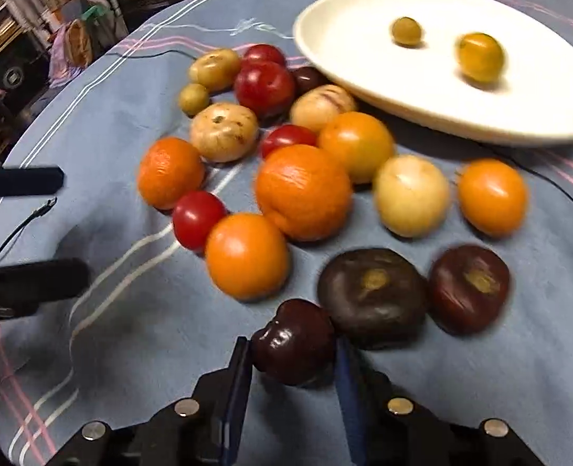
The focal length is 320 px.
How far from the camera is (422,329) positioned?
0.411 ft

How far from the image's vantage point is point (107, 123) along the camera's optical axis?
279 millimetres

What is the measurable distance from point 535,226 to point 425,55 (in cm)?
16.2

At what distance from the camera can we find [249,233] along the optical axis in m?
0.135

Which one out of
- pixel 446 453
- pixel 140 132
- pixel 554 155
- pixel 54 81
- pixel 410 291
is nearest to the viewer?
pixel 446 453

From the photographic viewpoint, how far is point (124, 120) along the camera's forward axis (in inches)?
10.62

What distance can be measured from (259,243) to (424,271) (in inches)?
3.03

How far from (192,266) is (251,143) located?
0.271ft

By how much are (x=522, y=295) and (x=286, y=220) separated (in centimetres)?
11.7

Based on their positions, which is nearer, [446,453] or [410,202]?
[446,453]

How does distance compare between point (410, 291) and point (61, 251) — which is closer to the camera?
point (410, 291)

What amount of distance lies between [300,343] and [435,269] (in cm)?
6.4

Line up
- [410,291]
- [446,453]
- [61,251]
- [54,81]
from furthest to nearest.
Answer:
[54,81] → [61,251] → [410,291] → [446,453]

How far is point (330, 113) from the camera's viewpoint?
171 mm

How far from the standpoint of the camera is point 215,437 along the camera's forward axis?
0.066 metres

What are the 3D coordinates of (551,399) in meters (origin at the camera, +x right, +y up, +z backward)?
(0.117, -0.069, -0.091)

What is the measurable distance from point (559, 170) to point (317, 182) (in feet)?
0.516

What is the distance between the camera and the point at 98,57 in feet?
4.877

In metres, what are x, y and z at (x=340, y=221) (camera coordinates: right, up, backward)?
(0.024, 0.005, -0.143)

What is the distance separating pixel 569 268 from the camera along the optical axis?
0.117m

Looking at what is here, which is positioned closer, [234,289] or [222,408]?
[222,408]

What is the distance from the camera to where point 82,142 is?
278 millimetres

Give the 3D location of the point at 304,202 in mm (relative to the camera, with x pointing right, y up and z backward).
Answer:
(7, 13, -135)
